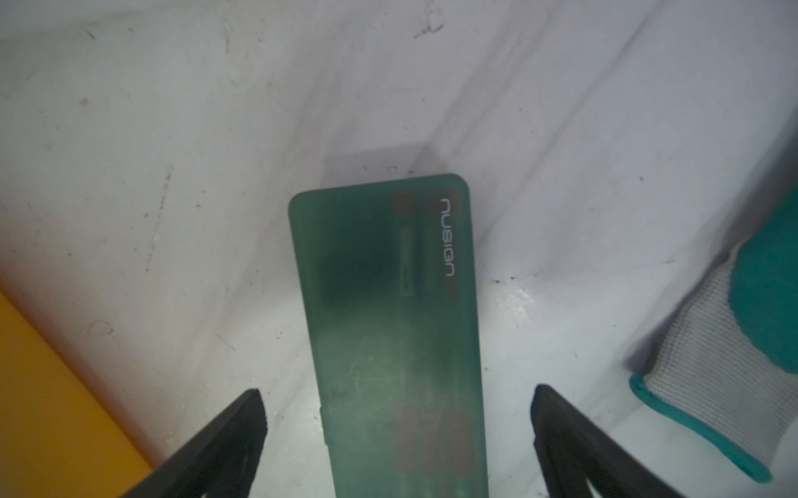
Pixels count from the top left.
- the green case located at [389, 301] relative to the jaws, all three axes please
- Left: 0.003 metres / up: 0.020 metres / forward: 0.026 metres.
